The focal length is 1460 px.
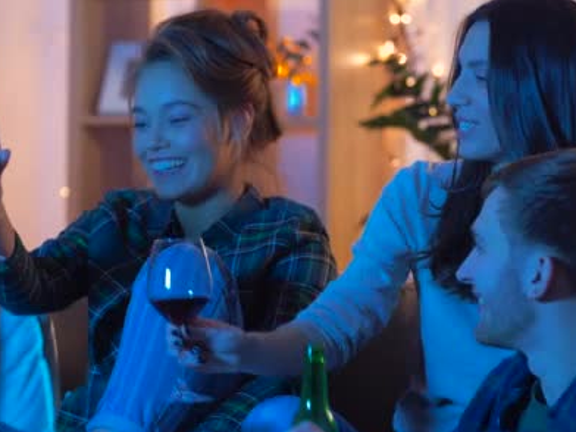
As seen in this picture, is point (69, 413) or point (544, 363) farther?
point (69, 413)

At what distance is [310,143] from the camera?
504 cm

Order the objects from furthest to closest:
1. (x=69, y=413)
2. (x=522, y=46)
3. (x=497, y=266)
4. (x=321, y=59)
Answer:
(x=321, y=59) → (x=69, y=413) → (x=522, y=46) → (x=497, y=266)

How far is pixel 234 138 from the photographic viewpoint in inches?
94.9

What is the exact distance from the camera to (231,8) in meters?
4.65

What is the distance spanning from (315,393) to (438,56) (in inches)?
118

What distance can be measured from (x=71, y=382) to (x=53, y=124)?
267 cm

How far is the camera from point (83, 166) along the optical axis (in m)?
4.69

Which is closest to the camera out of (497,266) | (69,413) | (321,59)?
(497,266)

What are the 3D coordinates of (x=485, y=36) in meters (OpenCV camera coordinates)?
(0.28, -0.25, 2.03)

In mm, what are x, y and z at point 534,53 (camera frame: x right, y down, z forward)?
(335, -221, 1977)

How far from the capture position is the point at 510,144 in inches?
78.3

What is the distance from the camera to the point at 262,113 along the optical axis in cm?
250

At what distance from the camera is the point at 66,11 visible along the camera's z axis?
5339 millimetres

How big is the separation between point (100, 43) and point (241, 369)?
3.00m

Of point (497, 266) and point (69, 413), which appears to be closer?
point (497, 266)

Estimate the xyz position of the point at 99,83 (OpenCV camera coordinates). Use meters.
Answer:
(-0.61, -0.43, 4.71)

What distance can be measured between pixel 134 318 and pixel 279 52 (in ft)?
8.37

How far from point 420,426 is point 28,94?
354 centimetres

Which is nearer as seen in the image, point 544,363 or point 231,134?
point 544,363

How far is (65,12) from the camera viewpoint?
211 inches

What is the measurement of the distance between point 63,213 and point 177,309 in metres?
3.69

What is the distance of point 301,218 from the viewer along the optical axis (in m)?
2.38
